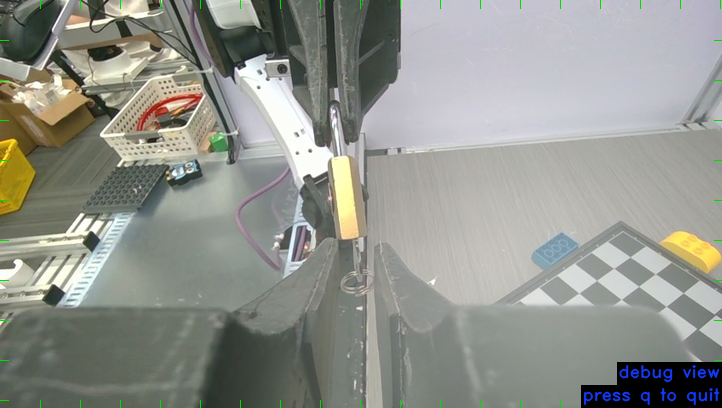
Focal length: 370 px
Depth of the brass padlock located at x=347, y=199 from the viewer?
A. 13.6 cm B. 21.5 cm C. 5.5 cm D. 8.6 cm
A.
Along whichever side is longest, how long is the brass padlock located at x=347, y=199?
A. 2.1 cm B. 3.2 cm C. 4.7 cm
B.
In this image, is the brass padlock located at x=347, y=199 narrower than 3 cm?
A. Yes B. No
A.
